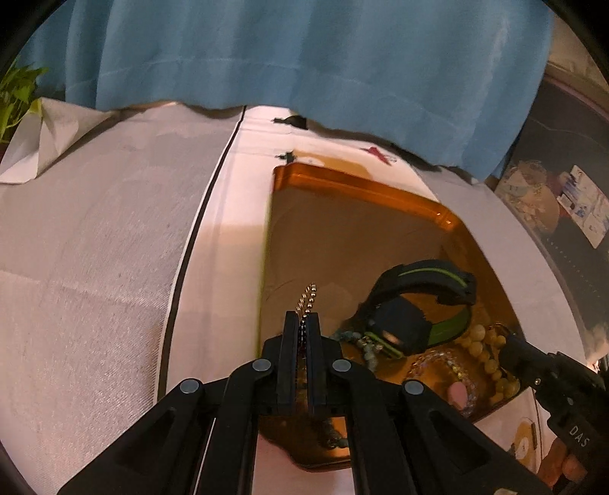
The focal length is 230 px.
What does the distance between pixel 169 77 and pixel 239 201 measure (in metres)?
0.351

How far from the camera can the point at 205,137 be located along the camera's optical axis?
28.6 cm

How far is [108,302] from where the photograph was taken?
11.1 cm

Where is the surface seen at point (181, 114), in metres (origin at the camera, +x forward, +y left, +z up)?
(0.323, 0.219, 0.260)

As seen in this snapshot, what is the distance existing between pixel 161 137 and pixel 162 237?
22.4cm

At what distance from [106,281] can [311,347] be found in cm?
14.4

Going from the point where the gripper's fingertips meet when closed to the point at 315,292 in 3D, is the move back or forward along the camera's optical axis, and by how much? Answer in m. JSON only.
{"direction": "forward", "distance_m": 0.025}

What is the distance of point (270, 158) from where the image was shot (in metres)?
0.272

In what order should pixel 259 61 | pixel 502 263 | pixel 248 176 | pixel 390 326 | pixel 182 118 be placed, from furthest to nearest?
pixel 182 118 > pixel 259 61 > pixel 502 263 > pixel 248 176 > pixel 390 326

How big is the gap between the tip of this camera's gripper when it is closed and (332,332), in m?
0.023

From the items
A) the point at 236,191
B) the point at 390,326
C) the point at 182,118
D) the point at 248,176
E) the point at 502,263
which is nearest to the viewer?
the point at 390,326

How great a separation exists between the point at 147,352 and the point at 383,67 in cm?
45.3

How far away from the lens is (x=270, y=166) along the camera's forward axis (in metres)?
0.258

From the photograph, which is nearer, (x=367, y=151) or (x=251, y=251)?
(x=251, y=251)

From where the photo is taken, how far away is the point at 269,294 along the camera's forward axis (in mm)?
145

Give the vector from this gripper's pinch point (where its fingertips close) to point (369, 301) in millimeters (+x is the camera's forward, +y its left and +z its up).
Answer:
(5, -41, 9)

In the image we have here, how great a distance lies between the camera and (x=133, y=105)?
0.954 ft

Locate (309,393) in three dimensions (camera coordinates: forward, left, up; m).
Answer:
(0.068, -0.002, -0.045)

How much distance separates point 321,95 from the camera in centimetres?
31.2

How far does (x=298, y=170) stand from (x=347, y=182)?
5.7 cm

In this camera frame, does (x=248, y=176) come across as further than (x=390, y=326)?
Yes

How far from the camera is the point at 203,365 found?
0.108m

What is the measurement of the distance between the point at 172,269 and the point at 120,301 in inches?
1.75

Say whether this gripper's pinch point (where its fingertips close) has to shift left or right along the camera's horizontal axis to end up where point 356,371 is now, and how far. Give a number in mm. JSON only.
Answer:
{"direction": "right", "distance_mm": 19}

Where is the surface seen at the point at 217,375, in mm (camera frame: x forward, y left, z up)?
(106, 45, -61)

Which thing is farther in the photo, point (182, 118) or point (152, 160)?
point (182, 118)

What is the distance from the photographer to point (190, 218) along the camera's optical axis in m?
0.175
